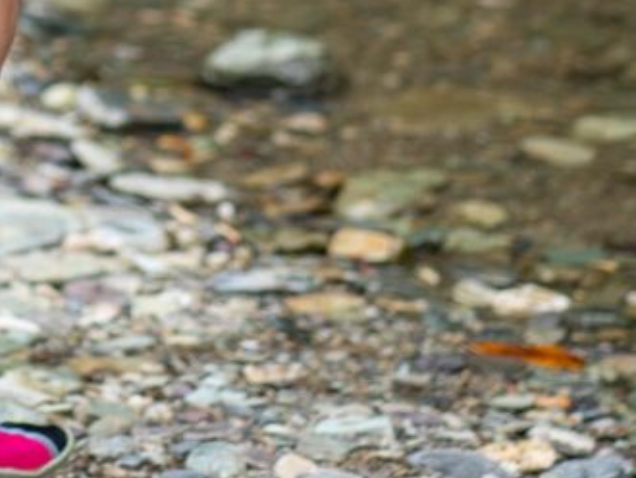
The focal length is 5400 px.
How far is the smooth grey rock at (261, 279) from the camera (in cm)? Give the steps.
Endpoints: (208, 284), (313, 279)
True size ≈ 14.4 cm
Size in pixels = √((313 − 208)² + (284 − 279)²) = 105 px
Distance from the camera = focal length × true size / size in pixels = 5400 × 14.4 / 105 = 740.6 cm
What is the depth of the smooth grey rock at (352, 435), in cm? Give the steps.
Endpoints: (296, 446), (394, 432)
True size ≈ 12.2 cm
Size in pixels = √((394 − 296)² + (446 − 432)²) = 99 px
Distance from the camera = focal length × true size / size in pixels = 5400 × 12.2 / 99 = 665.5 cm
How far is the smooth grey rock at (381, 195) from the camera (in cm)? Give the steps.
Endpoints: (336, 200), (434, 198)
True size ≈ 14.6 cm
Size in pixels = √((434 − 336)² + (200 − 198)²) = 98 px
Distance from the camera = focal length × true size / size in pixels = 5400 × 14.6 / 98 = 804.5 cm
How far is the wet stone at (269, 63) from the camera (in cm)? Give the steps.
Endpoints: (202, 62), (338, 77)
True size ≈ 21.9 cm
Size in pixels = √((338 − 202)² + (77 − 62)²) = 137 px
Distance from the camera = focal length × true size / size in pixels = 5400 × 21.9 / 137 = 863.2 cm
